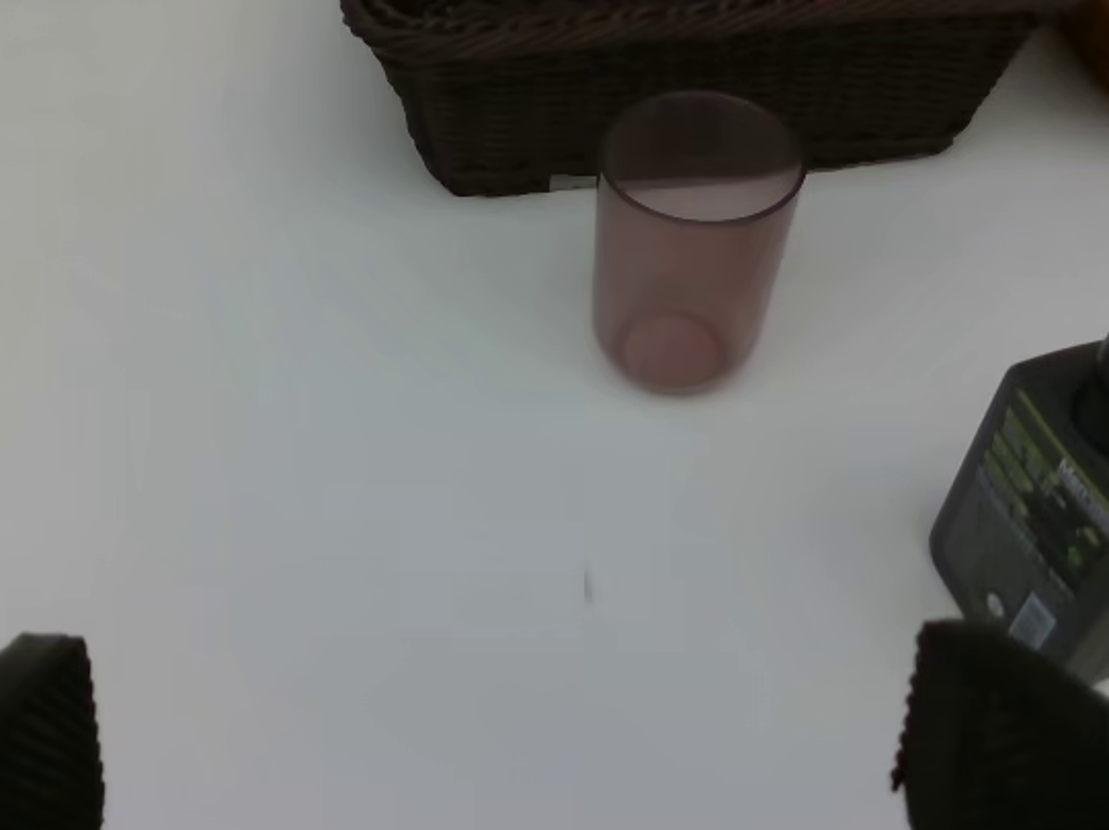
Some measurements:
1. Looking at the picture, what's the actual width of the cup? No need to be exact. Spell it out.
sixty-four millimetres
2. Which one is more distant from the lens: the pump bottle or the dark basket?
the dark basket
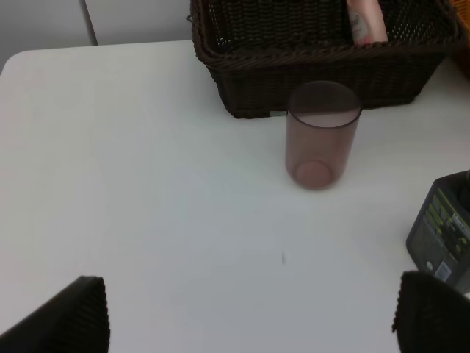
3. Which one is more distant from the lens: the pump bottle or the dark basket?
the dark basket
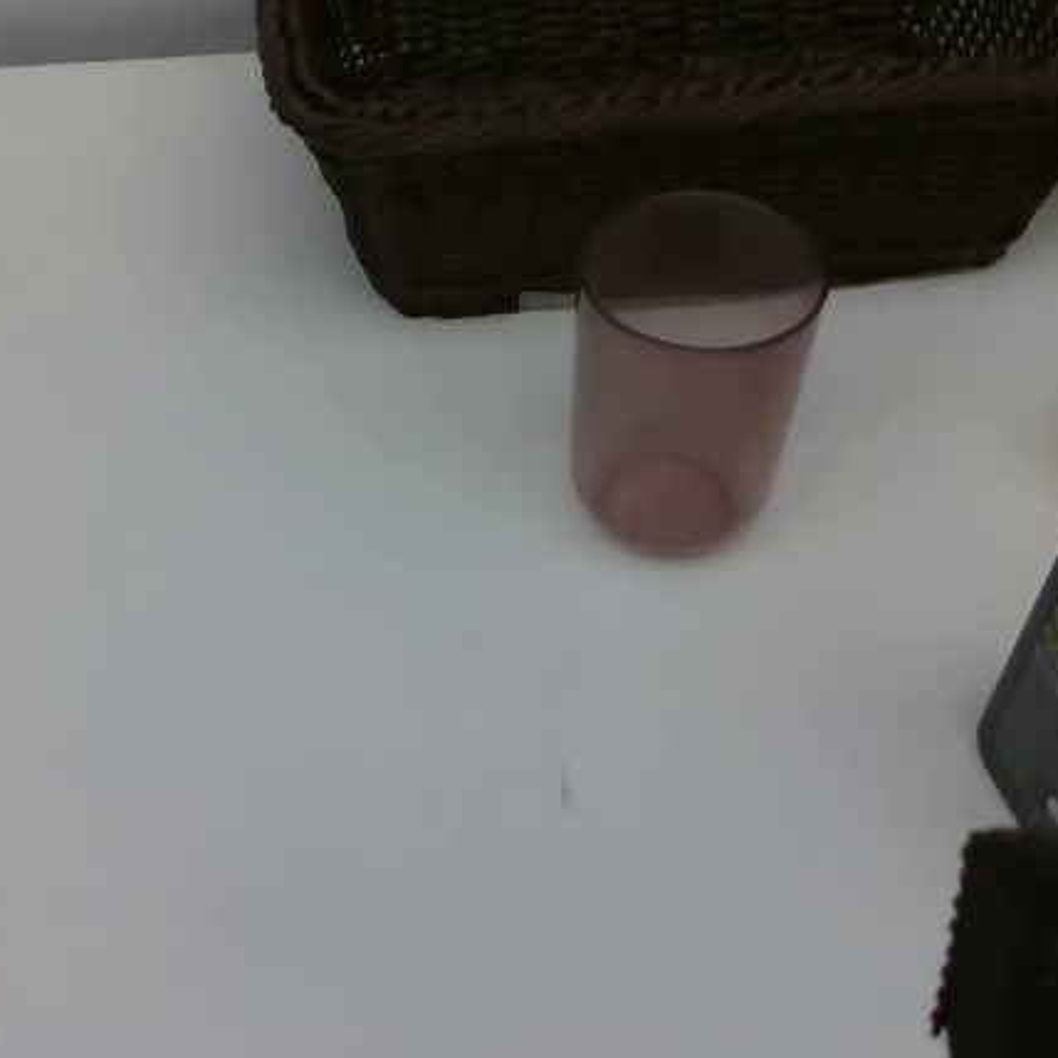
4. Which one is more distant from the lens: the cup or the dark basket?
the dark basket
